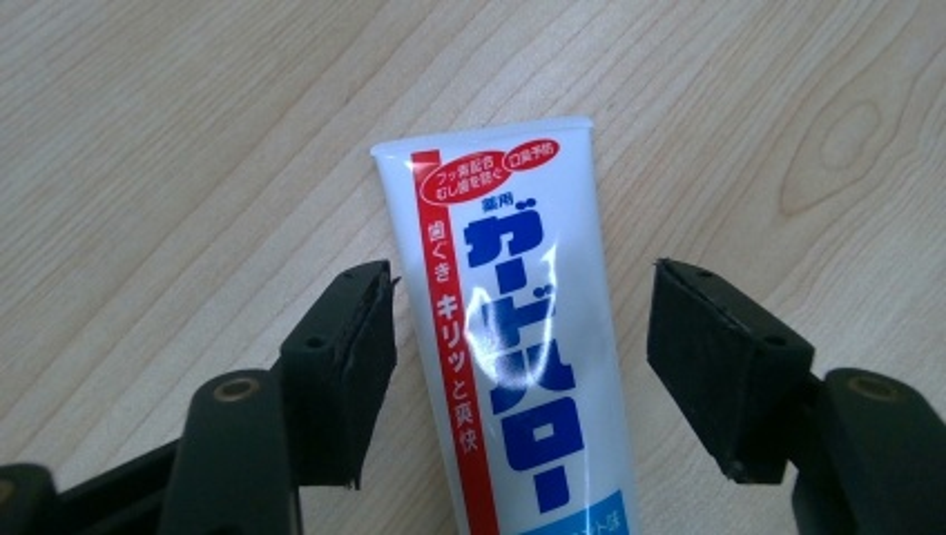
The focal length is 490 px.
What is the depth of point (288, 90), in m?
0.141
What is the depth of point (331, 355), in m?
0.068
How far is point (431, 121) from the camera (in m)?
0.142
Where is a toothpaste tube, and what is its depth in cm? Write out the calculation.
Pixel: (487, 188)
Edges: (419, 347), (610, 323)
Apparent size = sqrt((610 - 419)^2 + (347 - 323)^2) = 193 px
Actual size: about 4.7 cm
Depth = focal length * actual size / apparent size = 490 * 4.7 / 193 = 11.9 cm
